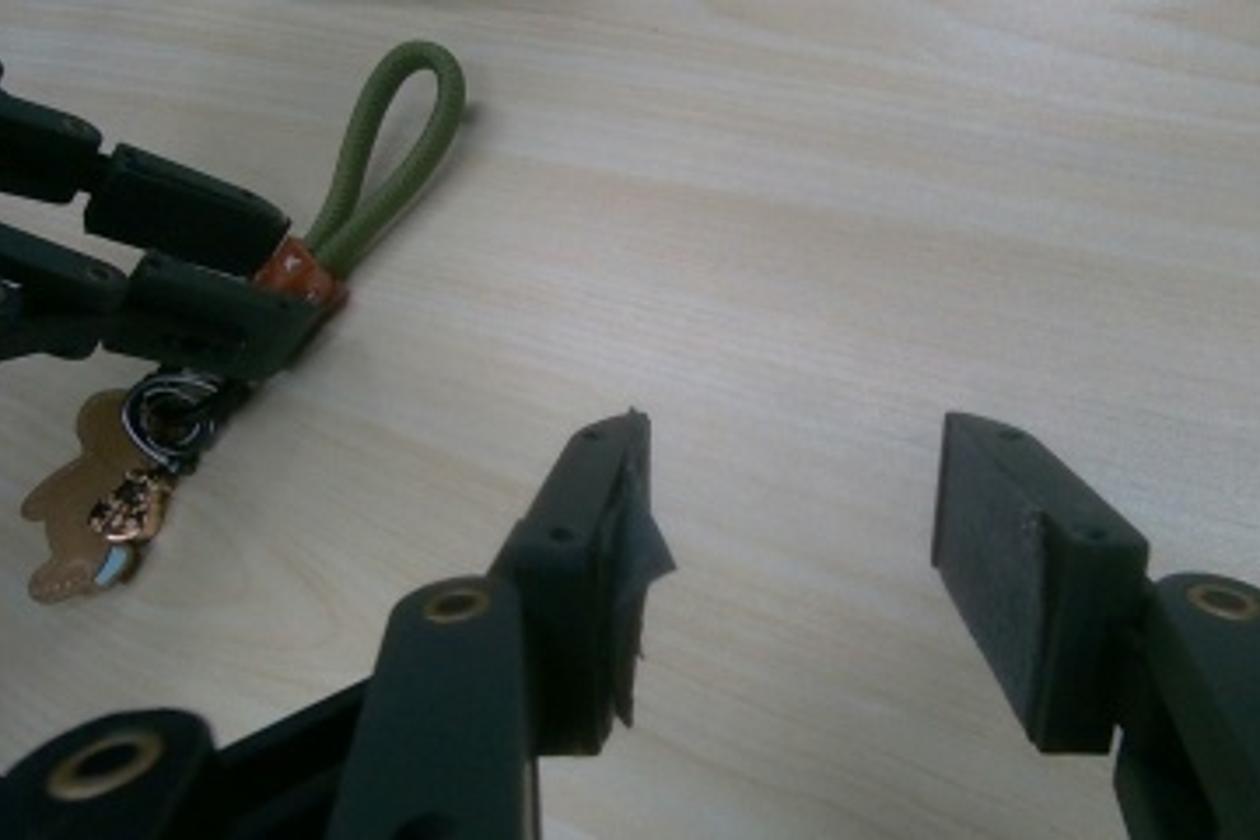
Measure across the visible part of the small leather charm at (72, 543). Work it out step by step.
Physical size ≈ 4.4 cm
Opposite edges: (38, 600), (136, 442)
Size in the image = √((136 - 38)² + (600 - 442)²) = 186 px
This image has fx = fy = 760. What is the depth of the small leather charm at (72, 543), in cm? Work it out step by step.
Depth = focal length × physical size / size in the image = 760 × 4.4 / 186 = 18.0 cm
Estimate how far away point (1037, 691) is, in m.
0.08
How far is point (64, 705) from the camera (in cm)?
17.7
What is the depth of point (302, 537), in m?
0.18
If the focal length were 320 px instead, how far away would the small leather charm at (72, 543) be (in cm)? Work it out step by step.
Depth = focal length × physical size / size in the image = 320 × 4.4 / 186 = 7.6 cm
